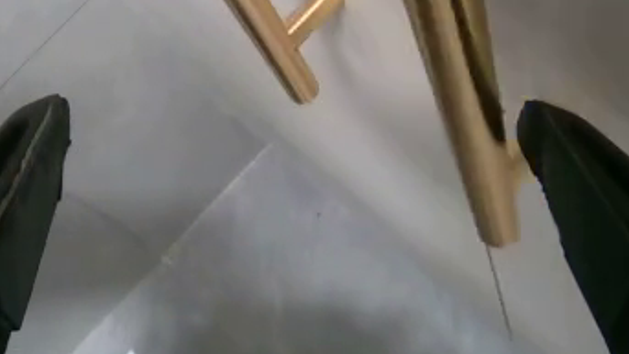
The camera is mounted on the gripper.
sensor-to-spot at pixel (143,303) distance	86.2 centimetres
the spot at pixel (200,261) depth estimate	85.4 centimetres
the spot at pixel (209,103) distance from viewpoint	75.8 centimetres
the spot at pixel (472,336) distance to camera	70.2 centimetres
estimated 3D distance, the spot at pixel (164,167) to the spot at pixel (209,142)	7.1 centimetres
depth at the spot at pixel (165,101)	70.7 centimetres
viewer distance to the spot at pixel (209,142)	79.8 centimetres
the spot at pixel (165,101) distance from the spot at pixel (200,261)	25.5 centimetres
